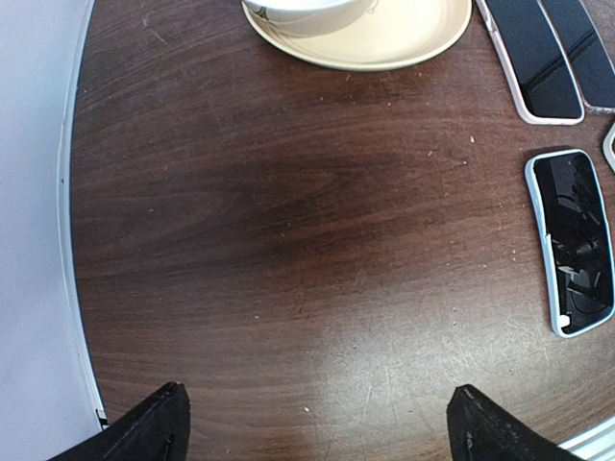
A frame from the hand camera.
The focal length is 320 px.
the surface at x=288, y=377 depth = 22.9 cm.
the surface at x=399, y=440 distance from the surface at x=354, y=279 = 13.8 cm.
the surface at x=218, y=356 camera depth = 23.4 cm.
